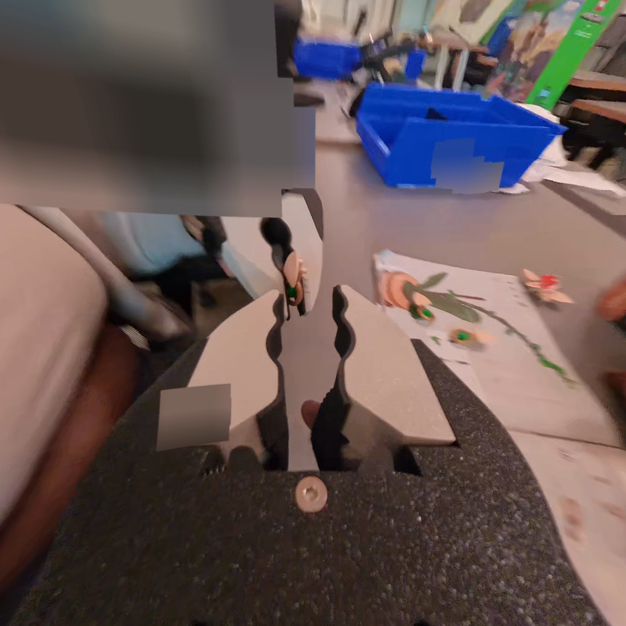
**Question:** Depth of pixel 247,325 from the viewer (cm)?
**Answer:** 10 cm

**Question:** Say how much deeper pixel 533,34 sits than pixel 608,355. Use cm.
**Answer:** 41 cm

**Question:** Is pixel 601,60 more than 300 cm from where the picture was taken?
**Answer:** yes

**Question:** what is distance of pixel 292,343 to the camera
Use cm.
**Answer:** 24 cm

**Question:** Check whether the distance from the camera to pixel 40,279 exceeds 10 cm.
**Answer:** yes

**Question:** How far is pixel 443,35 from where the picture was taken (cm)?
**Answer:** 84 cm

